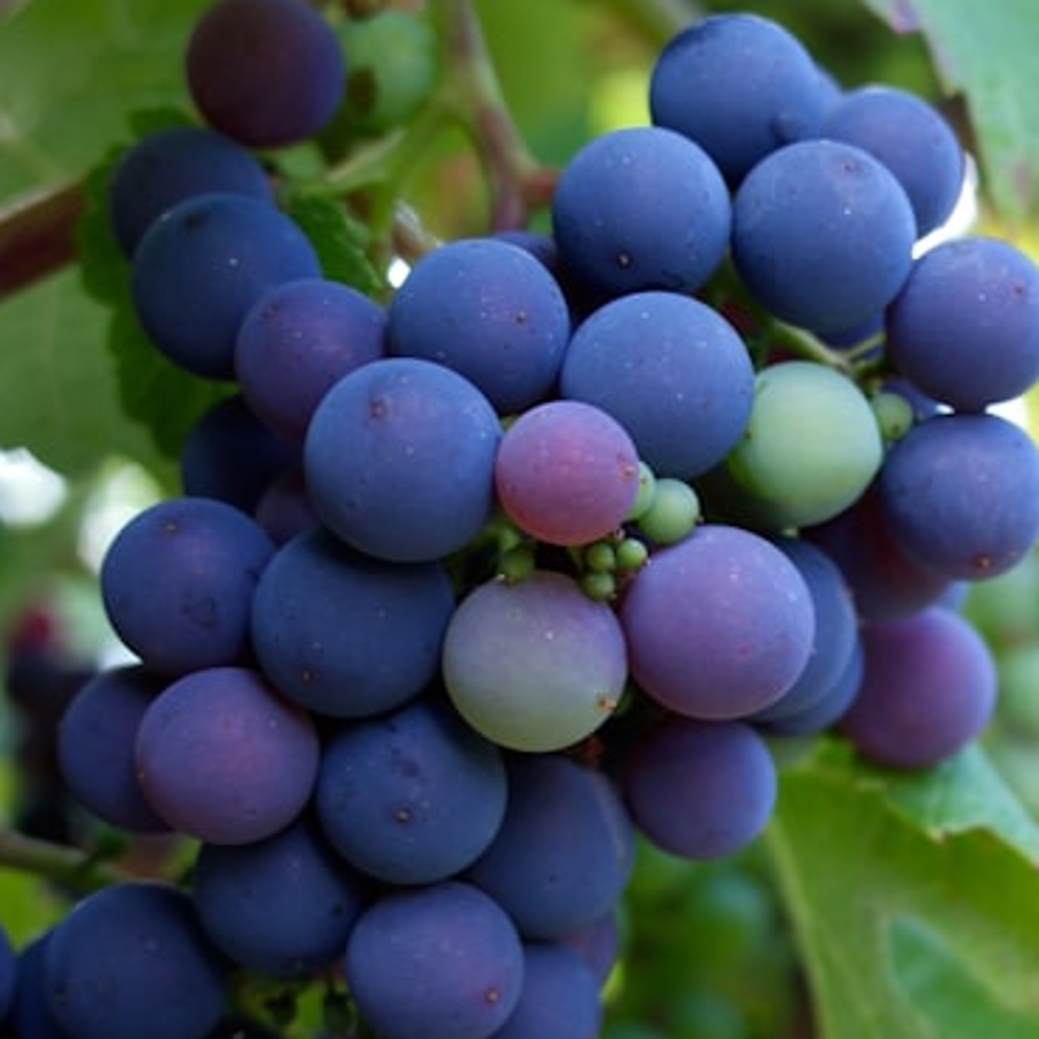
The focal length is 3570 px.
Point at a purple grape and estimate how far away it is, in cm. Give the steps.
Location: (347, 626)
Edge pixels: (254, 606), (437, 646)
Apparent size = sqrt((437 - 254)^2 + (646 - 606)^2) = 187 px
True size ≈ 1.3 cm
Distance = focal length * true size / apparent size = 3570 * 1.3 / 187 = 24.8 cm
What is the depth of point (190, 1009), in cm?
26.8
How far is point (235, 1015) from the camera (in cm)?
27.5
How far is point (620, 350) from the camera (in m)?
0.256
